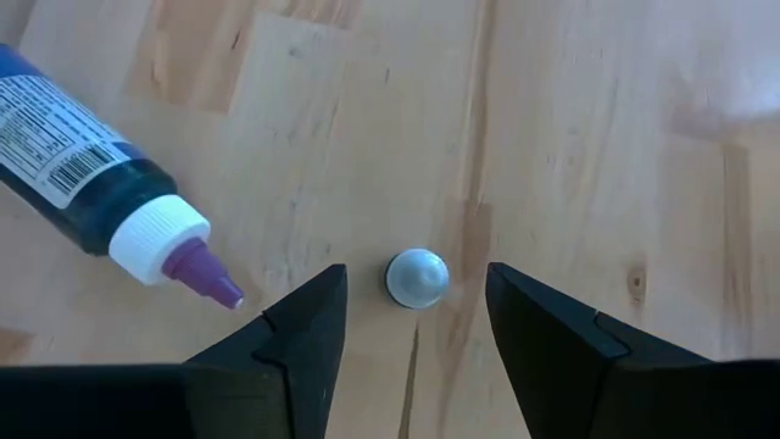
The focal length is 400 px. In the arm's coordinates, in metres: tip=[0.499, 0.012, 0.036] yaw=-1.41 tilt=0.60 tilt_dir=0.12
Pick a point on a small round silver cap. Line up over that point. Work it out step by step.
Small round silver cap: at (417, 278)
Where the gripper would land: (415, 292)
Error right in the image ≈ 0.000 m
Error up in the image ≈ 0.005 m
Image right, in the arm's axes = (cos(yaw), sin(yaw)) = (cos(-1.41), sin(-1.41)) = (0.160, -0.987)
Image up, in the arm's axes = (-sin(yaw), cos(yaw)) = (0.987, 0.160)
Move = error right × image right + error up × image up = 0.000 × (0.160, -0.987) + 0.005 × (0.987, 0.160) = (0.005, 0.001) m
New position = tip + move = (0.499, 0.012) + (0.005, 0.001) = (0.504, 0.013) m
Length of the move = √(0.005² + 0.001²) = 0.005 m
Lined up before the move (within 0.02 m)? 0.005 < 0.02, so yes
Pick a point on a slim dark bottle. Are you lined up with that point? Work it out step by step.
Slim dark bottle: at (73, 153)
Where the gripper would land: (415, 292)
Error right in the image ≈ -0.105 m
Error up in the image ≈ 0.037 m
Image right, in the arm's axes = (cos(yaw), sin(yaw)) = (cos(-1.41), sin(-1.41)) = (0.160, -0.987)
Image up, in the arm's axes = (-sin(yaw), cos(yaw)) = (0.987, 0.160)
Move = error right × image right + error up × image up = -0.105 × (0.160, -0.987) + 0.037 × (0.987, 0.160) = (0.020, 0.110) m
New position = tip + move = (0.499, 0.012) + (0.020, 0.110) = (0.519, 0.122) m
Length of the move = √(0.020² + 0.110²) = 0.112 m
Lined up (within 0.02 m)? 0.112 ≥ 0.02, so no
